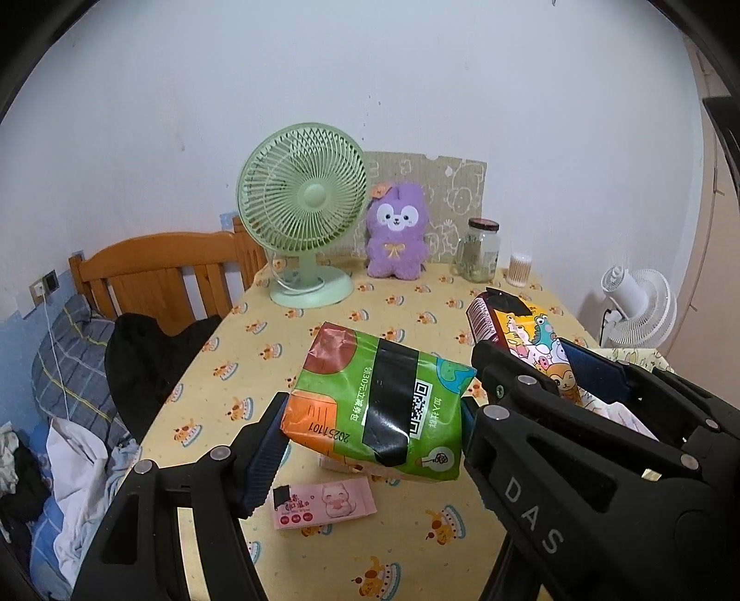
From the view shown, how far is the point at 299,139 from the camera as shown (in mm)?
337

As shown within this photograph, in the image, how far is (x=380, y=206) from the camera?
1.952ft

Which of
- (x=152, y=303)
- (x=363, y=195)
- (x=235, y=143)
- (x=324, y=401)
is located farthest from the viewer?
(x=152, y=303)

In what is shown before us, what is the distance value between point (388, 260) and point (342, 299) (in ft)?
0.468

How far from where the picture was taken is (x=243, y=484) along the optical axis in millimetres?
63

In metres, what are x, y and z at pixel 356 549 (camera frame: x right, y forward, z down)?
(-0.013, 0.181, 0.188)

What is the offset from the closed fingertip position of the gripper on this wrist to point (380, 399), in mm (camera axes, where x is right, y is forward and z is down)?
(3, -24, -6)

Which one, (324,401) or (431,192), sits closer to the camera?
(324,401)

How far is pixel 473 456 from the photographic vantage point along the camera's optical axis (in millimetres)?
65

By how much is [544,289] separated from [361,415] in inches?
26.66

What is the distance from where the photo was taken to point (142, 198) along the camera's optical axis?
0.587 metres

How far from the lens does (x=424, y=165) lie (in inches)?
23.30

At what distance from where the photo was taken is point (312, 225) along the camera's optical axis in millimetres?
406

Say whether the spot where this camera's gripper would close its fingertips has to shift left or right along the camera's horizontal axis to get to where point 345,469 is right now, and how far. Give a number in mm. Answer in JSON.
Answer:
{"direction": "left", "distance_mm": 26}

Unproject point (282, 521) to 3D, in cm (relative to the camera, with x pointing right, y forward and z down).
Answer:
(-7.7, 19.3, 17.1)

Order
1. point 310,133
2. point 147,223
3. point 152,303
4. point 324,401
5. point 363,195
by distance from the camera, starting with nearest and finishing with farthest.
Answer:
point 324,401
point 310,133
point 363,195
point 147,223
point 152,303

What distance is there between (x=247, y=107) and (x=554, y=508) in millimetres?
801

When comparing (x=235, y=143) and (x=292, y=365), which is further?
(x=235, y=143)

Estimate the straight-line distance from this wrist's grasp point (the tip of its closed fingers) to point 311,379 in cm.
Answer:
3.5

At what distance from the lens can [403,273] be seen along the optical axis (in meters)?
0.617

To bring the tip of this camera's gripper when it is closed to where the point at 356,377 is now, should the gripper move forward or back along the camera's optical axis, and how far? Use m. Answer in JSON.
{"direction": "back", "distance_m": 0.020}

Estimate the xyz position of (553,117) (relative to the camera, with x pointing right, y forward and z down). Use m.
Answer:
(0.470, 0.482, -0.536)

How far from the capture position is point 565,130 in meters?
0.495

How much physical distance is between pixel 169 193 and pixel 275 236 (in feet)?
1.728

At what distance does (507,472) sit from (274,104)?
2.495ft

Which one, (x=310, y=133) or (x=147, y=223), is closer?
(x=310, y=133)

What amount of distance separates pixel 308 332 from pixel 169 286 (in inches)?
24.05
